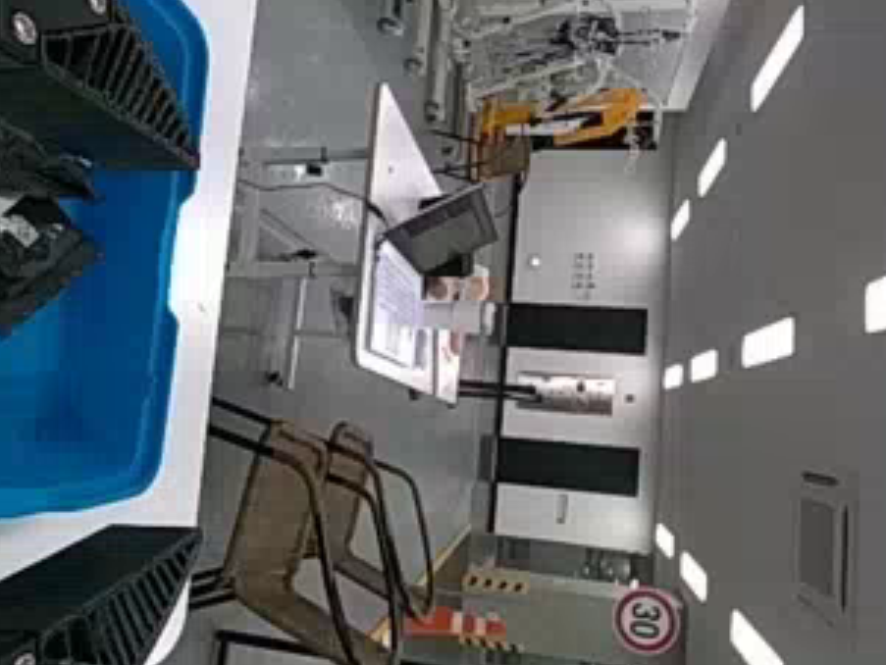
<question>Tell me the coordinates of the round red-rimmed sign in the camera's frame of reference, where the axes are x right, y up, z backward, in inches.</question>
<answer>(59.7, -75.1, -179.1)</answer>
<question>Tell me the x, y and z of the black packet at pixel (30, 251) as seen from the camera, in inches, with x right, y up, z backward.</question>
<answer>(-8.5, 2.0, -13.5)</answer>
